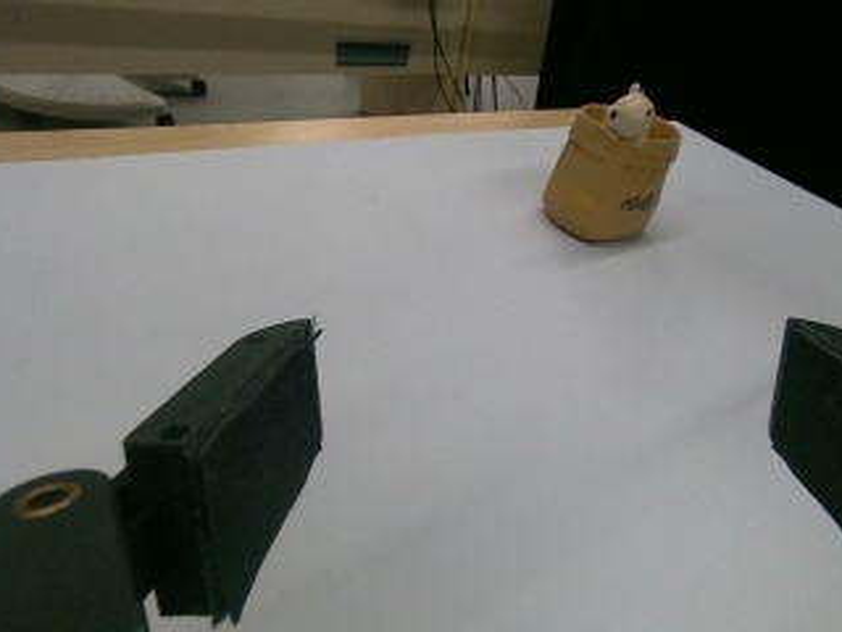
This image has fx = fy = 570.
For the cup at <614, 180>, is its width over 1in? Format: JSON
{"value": true}
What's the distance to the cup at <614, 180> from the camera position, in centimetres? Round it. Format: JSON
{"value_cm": 38}
